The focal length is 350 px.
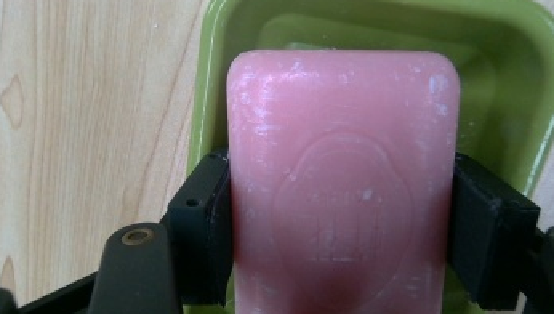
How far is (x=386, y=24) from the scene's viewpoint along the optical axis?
0.098m

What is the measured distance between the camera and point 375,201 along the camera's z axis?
0.078 metres

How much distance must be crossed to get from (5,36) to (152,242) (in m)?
0.129

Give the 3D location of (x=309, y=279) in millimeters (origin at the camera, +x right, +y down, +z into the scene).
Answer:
(8, 30, 84)

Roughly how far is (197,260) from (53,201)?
11.5cm

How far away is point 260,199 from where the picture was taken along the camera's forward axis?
0.269ft

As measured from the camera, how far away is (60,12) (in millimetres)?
138

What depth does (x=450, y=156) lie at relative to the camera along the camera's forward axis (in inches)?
3.08

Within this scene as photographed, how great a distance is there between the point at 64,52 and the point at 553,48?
161 millimetres

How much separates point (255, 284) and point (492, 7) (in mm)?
87

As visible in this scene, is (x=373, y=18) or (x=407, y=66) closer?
(x=407, y=66)

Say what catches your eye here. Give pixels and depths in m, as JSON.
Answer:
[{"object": "green plastic dish", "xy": [551, 72], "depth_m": 0.078}, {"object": "pink rectangular soap bar", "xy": [343, 199], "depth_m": 0.079}]

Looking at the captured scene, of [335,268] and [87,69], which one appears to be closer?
[335,268]

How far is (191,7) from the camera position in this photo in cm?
12.7

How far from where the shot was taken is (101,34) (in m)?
0.137

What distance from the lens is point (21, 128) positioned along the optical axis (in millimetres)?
153

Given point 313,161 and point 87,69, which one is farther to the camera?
point 87,69

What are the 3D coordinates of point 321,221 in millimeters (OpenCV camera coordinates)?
(10, 15, 80)
